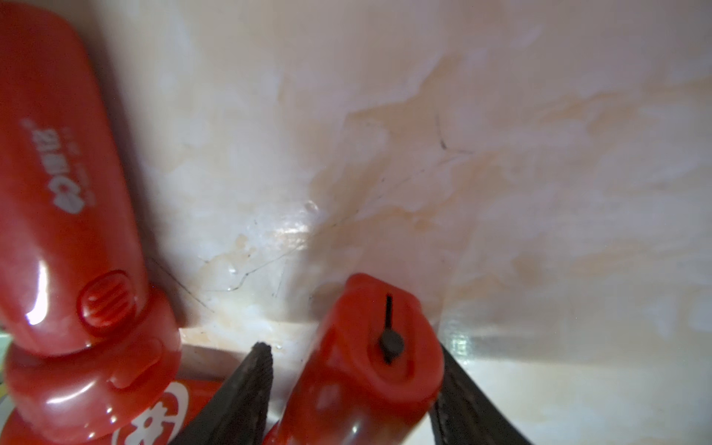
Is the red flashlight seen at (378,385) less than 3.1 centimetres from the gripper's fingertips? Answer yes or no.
No
